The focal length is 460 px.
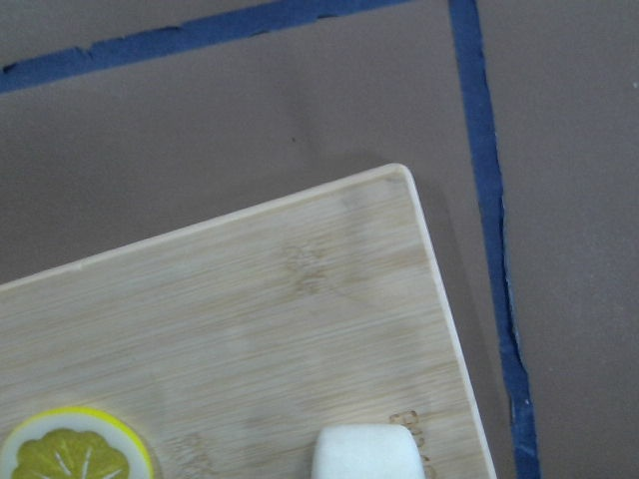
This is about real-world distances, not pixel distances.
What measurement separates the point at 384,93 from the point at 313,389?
11.0 cm

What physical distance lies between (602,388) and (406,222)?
10.5 centimetres

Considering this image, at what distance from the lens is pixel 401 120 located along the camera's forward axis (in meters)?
0.168

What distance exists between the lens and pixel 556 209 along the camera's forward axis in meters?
0.170

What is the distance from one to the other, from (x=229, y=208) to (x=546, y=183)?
11.7 centimetres

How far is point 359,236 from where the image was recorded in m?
0.159

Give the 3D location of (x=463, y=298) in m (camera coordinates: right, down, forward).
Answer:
(0.054, 0.021, 0.176)

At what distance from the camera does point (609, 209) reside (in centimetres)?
17.0

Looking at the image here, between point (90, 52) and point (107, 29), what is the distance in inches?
0.41

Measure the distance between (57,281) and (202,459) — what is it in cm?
8.4

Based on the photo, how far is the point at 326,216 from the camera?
0.158 m

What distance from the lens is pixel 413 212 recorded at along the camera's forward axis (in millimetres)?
157

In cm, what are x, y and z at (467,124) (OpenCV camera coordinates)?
(5.3, -4.2, 16.7)

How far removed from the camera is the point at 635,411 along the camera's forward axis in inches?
7.11

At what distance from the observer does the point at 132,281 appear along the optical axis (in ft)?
0.541

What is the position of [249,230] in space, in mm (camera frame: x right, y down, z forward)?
(-24, -4, 160)

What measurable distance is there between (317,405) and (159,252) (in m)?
0.079

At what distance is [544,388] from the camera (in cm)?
18.0
